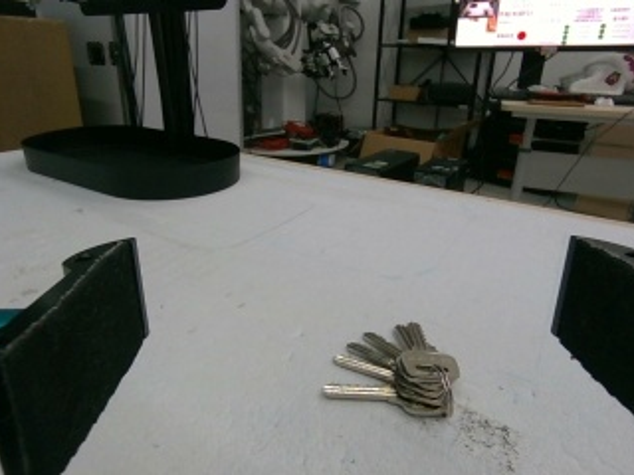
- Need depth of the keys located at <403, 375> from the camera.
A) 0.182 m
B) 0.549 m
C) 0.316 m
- A) 0.182 m
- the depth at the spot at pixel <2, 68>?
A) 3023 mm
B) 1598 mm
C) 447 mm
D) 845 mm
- B) 1598 mm
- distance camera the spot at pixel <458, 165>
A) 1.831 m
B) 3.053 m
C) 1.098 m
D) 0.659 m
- A) 1.831 m
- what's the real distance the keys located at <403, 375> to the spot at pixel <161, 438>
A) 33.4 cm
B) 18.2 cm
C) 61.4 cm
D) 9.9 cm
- D) 9.9 cm
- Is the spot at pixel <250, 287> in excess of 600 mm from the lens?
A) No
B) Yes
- A) No
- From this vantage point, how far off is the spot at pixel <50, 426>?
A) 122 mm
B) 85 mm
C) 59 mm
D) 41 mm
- C) 59 mm
